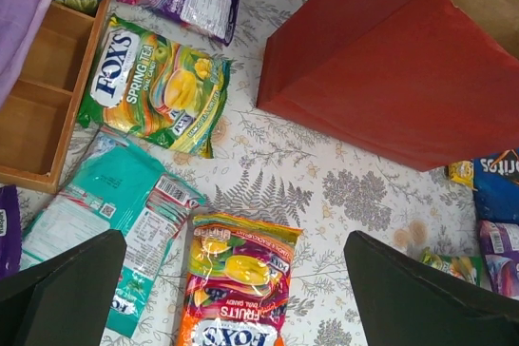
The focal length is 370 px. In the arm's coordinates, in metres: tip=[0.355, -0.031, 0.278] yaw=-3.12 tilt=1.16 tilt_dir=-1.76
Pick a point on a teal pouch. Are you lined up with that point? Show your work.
Teal pouch: at (112, 209)
Going straight down, the gripper lands at: (124, 261)
Offset right in the image ≈ -0.019 m
Offset up in the image ≈ 0.049 m
Image right, in the arm's axes = (cos(yaw), sin(yaw)) = (cos(-3.12), sin(-3.12)) = (-1.000, -0.022)
Image up, in the arm's axes = (-sin(yaw), cos(yaw)) = (0.022, -1.000)
Move = offset right × image right + offset up × image up = -0.019 × (-1.000, -0.022) + 0.049 × (0.022, -1.000) = (0.020, -0.049) m
Goal = tip + move = (0.355, -0.031) + (0.020, -0.049) = (0.375, -0.080) m
Distance to move = √(0.020² + (-0.049)²) = 0.053 m
Lined up (within 0.02 m)? 0.053 ≥ 0.02, so no
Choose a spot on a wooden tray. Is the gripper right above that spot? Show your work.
Wooden tray: at (22, 100)
Going straight down, the gripper lands at: (124, 261)
Offset right in the image ≈ -0.111 m
Offset up in the image ≈ 0.153 m
Image right, in the arm's axes = (cos(yaw), sin(yaw)) = (cos(-3.12), sin(-3.12)) = (-1.000, -0.022)
Image up, in the arm's axes = (-sin(yaw), cos(yaw)) = (0.022, -1.000)
Move = offset right × image right + offset up × image up = -0.111 × (-1.000, -0.022) + 0.153 × (0.022, -1.000) = (0.114, -0.151) m
Goal = tip + move = (0.355, -0.031) + (0.114, -0.151) = (0.469, -0.182) m
Distance to move = √(0.114² + (-0.151)²) = 0.189 m
Lined up (within 0.02 m)? 0.189 ≥ 0.02, so no
